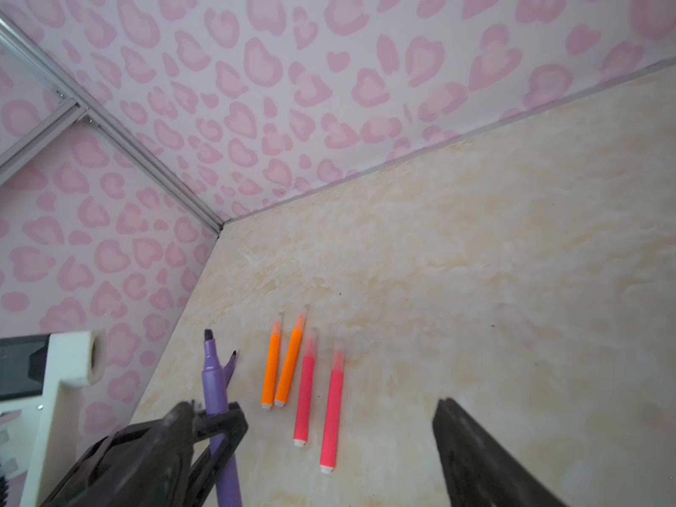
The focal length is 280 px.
Looking at the surface at (306, 321) and the surface at (244, 265), the camera sits closer to the surface at (306, 321).
When the surface at (460, 380) and the surface at (488, 181) are compared by camera distance, the farther is the surface at (488, 181).
Between the surface at (519, 428) and the surface at (560, 220), the one that comes first in depth is the surface at (519, 428).
The camera sees the surface at (228, 317) at a depth of 53.7 centimeters.
The segment joining the surface at (560, 220) and the surface at (519, 428) has a length of 21.4 centimeters.
